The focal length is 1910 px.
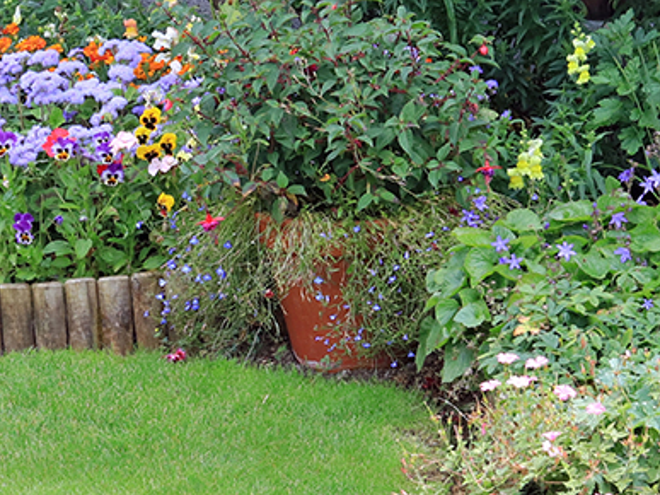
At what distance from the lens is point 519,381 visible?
3.57 metres

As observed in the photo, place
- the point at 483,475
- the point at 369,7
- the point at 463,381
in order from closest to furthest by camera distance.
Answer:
the point at 483,475, the point at 463,381, the point at 369,7

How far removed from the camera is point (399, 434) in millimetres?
4181

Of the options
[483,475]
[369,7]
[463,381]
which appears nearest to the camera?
[483,475]

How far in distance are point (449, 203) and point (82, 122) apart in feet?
3.97

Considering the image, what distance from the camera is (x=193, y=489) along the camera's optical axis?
3.90m

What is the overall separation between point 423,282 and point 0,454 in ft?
3.45

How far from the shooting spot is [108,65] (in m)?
5.49

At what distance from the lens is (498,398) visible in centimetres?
374

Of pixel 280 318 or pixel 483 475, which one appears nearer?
pixel 483 475

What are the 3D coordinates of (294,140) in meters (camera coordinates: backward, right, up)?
(-4.39, -0.08, 0.24)

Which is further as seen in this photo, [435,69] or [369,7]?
[369,7]

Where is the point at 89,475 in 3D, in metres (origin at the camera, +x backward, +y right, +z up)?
(-3.99, -0.50, -0.48)

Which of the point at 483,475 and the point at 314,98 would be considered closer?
the point at 483,475

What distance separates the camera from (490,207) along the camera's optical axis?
447cm

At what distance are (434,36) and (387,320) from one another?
70 cm

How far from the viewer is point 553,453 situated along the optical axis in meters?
3.39

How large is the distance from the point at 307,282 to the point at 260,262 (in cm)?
15

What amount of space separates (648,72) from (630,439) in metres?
1.77

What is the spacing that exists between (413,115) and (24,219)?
102 centimetres

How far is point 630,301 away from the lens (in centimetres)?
391

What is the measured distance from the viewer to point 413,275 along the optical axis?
174 inches

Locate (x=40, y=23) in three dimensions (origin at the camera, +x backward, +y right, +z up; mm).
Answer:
(-6245, -956, 742)
